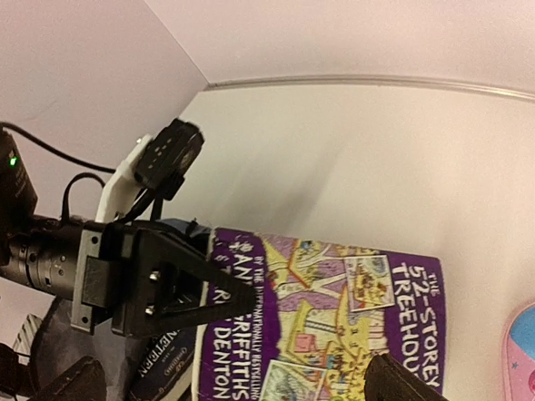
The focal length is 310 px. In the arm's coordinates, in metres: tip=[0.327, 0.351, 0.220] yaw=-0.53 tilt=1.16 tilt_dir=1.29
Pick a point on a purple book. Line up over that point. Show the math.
Purple book: at (285, 363)
Where the gripper would land: (332, 391)
Gap right in the image ~ -0.024 m
Gap up in the image ~ 0.021 m
Image right, in the arm's axes = (cos(yaw), sin(yaw)) = (cos(-0.53), sin(-0.53)) = (0.863, -0.506)
Image up, in the arm's axes = (-sin(yaw), cos(yaw)) = (0.506, 0.863)
Move = gap right * image right + gap up * image up = -0.024 * (0.863, -0.506) + 0.021 * (0.506, 0.863) = (-0.010, 0.030) m
Target = tip + move = (0.327, 0.351) + (-0.010, 0.030) = (0.317, 0.381) m
Distance to move = sqrt((-0.010)**2 + 0.030**2) = 0.032 m
Lined up before the move (within 0.02 m)? 0.032 >= 0.02, so no
